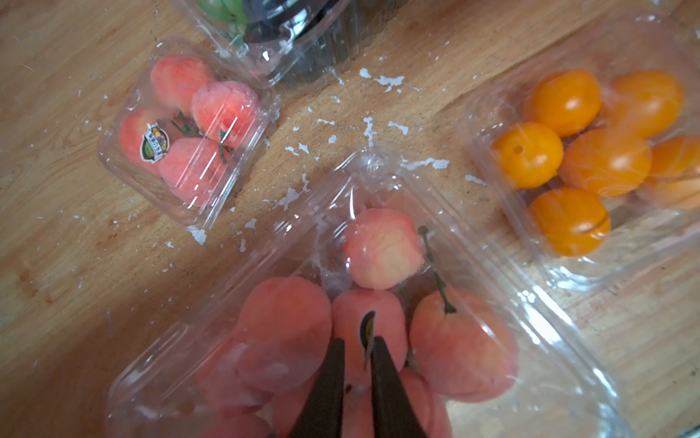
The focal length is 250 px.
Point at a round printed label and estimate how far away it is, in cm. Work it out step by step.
Location: (153, 143)
Edges: (152, 162), (158, 125)
Apparent size = √((158 - 152)² + (162 - 125)²) = 37 px
Physical size ≈ 2.4 cm
Distance from the camera = focal length × physical size / apparent size = 250 × 2.4 / 37 = 16.2 cm
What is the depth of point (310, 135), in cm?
17.8
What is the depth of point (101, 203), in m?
0.203
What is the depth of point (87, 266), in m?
0.196
